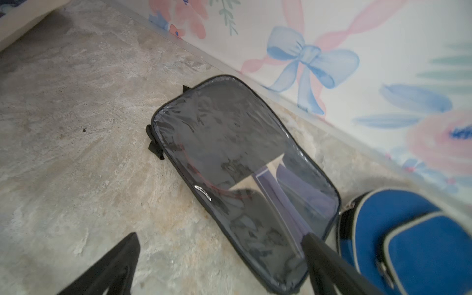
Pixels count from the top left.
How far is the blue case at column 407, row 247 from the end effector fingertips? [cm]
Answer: Approximately 25.1 centimetres.
